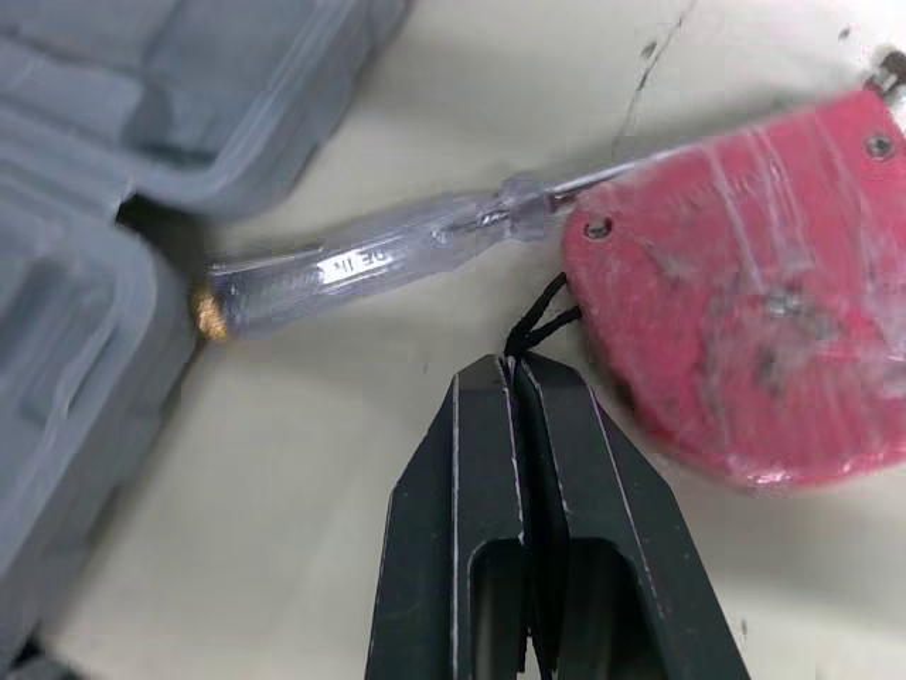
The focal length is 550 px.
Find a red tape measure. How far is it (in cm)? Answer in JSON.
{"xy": [750, 326], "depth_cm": 8.2}
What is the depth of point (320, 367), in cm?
10.5
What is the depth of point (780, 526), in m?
0.085
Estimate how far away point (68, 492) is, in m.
0.093
